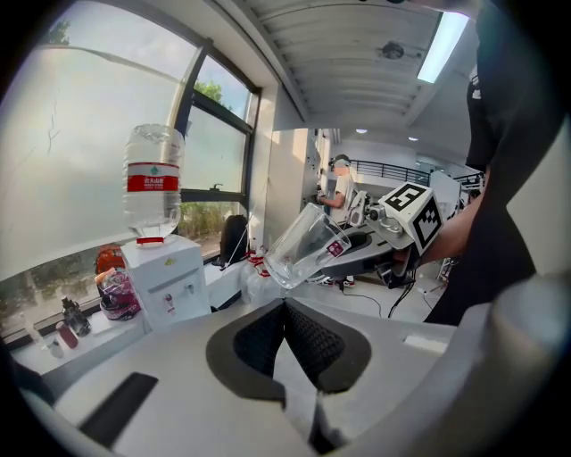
Distance of the cup at pixel 314,240 from the lens?
A) 42 millimeters
B) 159 millimeters
C) 312 millimeters
D) 81 millimeters
-> B)
How much jaw opening does the cup at pixel 314,240 require?
A) 42 millimeters
B) 67 millimeters
-> B)
